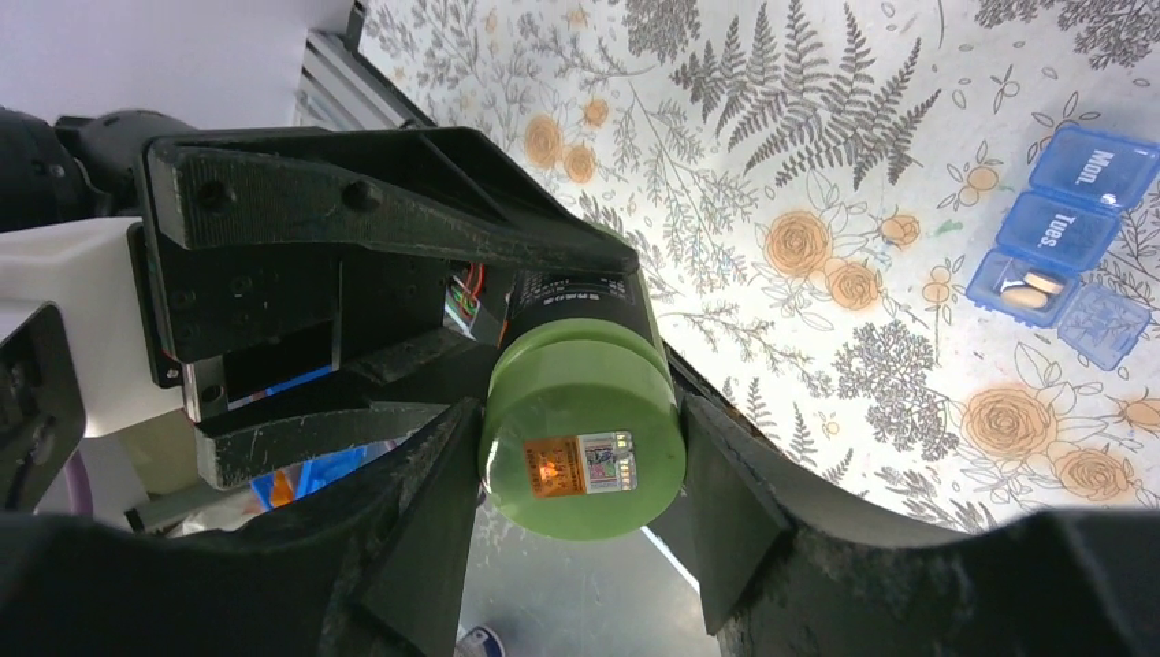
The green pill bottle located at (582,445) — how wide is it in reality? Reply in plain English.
Measured across, the green pill bottle located at (582,445) comes to 4.3 cm.
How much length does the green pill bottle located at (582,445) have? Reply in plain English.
The physical length of the green pill bottle located at (582,445) comes to roughly 7.3 cm.
